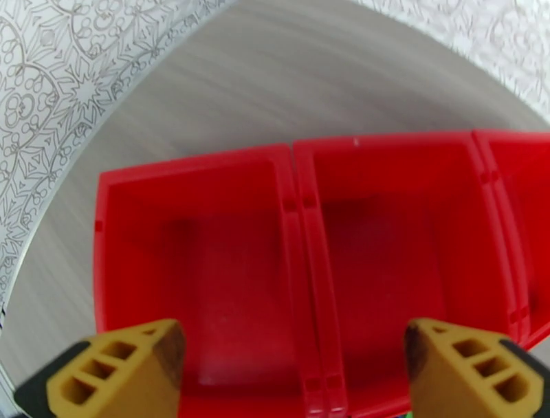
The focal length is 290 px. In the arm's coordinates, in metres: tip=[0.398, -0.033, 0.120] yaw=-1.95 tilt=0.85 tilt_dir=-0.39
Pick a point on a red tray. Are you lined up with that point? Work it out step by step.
Red tray: pixel (295, 286)
Going straight down, the gripper lands at: (291, 333)
Error right in the picture ~ 0.002 m
Error up in the picture ~ 0.022 m
Picture right, in the arm's axes = (cos(yaw), sin(yaw)) = (cos(-1.95), sin(-1.95)) = (-0.370, -0.929)
Picture up, in the arm's axes = (-sin(yaw), cos(yaw)) = (0.929, -0.370)
Move = error right * picture right + error up * picture up = 0.002 * (-0.370, -0.929) + 0.022 * (0.929, -0.370) = (0.020, -0.010) m
New position = tip + move = (0.398, -0.033) + (0.020, -0.010) = (0.418, -0.043) m
Distance to move = sqrt(0.020**2 + (-0.010)**2) = 0.022 m
Lined up (within 0.02 m)? 0.022 >= 0.02, so no
